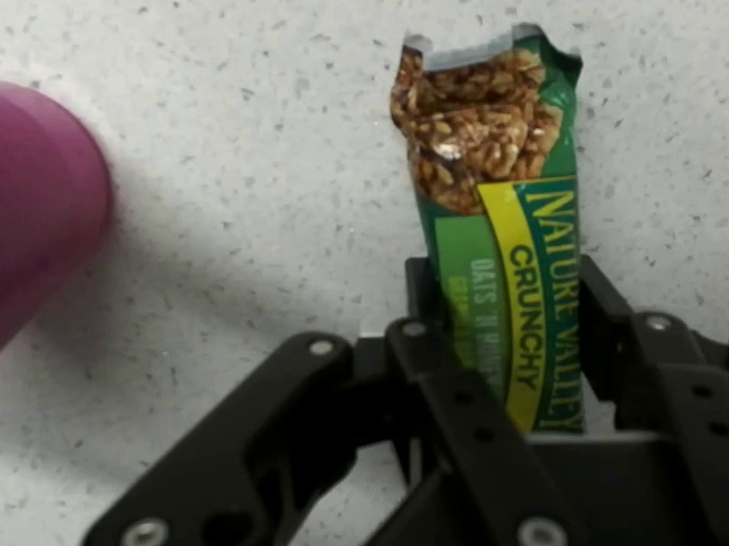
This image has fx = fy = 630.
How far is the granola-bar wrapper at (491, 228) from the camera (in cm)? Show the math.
Real span: about 3.5 cm
Endpoints: (424, 229), (578, 228)
Span in the image = sqrt((578 - 424)^2 + (229 - 228)^2) = 154 px
Depth = focal length * real span / span in the image = 630 * 3.5 / 154 = 14.3 cm
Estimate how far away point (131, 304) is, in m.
0.19
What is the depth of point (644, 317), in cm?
12.6
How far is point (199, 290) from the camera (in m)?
0.19
